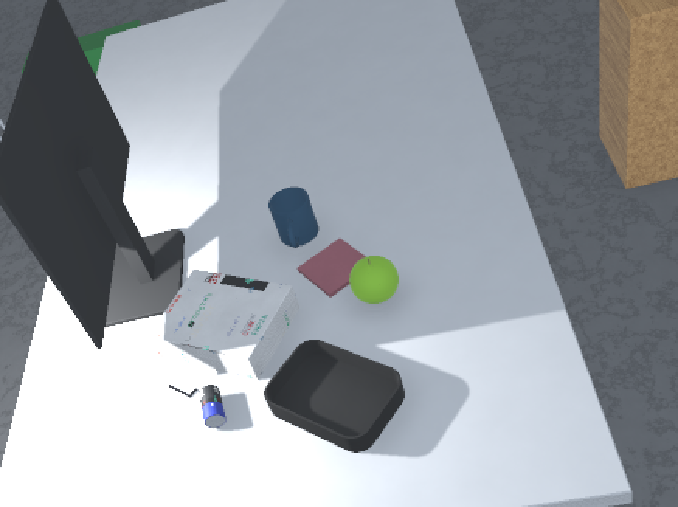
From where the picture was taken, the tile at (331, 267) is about 1.42 m away.
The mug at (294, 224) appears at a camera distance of 1.45 m.
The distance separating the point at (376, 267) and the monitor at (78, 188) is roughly 0.49 m.
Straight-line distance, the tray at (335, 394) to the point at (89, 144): 0.61 m.
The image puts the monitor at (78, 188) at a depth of 1.31 m.
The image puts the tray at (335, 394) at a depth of 1.23 m.
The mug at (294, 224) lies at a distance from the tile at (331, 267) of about 0.11 m.
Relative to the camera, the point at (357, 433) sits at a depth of 1.17 m.
